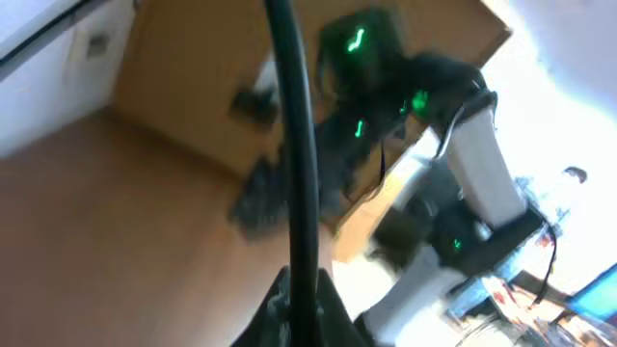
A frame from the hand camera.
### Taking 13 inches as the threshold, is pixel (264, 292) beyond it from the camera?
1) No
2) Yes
2)

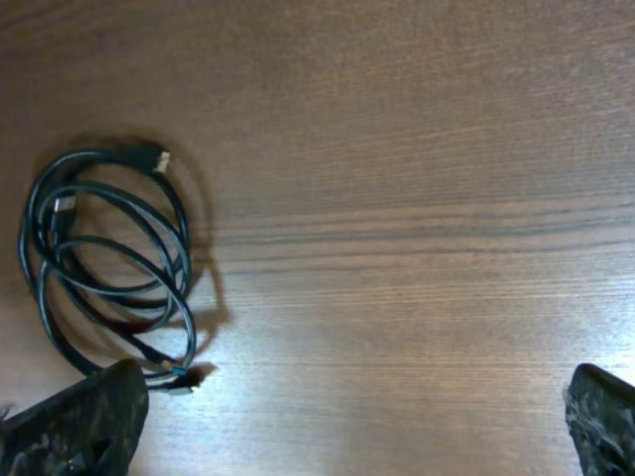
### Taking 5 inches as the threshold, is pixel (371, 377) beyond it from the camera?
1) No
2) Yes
2)

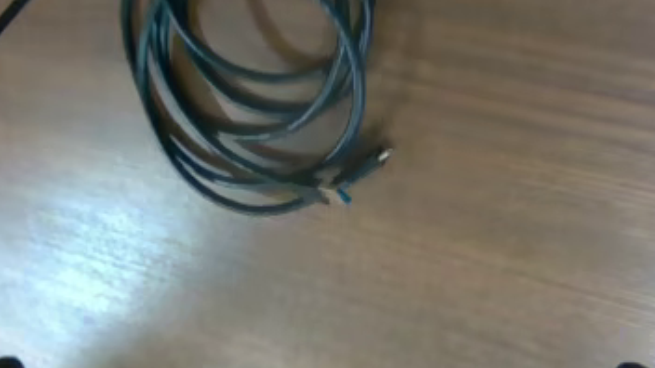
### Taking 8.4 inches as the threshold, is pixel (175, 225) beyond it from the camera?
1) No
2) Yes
2)

